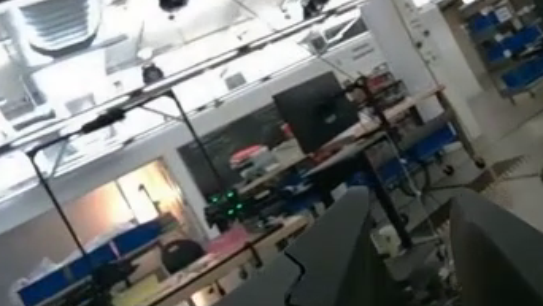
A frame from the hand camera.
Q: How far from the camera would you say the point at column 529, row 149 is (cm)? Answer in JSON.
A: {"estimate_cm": 436}
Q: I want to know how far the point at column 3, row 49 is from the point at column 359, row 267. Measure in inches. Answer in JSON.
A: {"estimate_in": 182}
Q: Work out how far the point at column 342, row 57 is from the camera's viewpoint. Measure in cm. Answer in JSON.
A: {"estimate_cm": 553}
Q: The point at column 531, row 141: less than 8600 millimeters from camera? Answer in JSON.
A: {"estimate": true}
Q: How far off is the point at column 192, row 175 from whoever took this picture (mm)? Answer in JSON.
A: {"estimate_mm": 5085}
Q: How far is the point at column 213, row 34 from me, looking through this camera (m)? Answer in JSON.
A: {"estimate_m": 5.51}
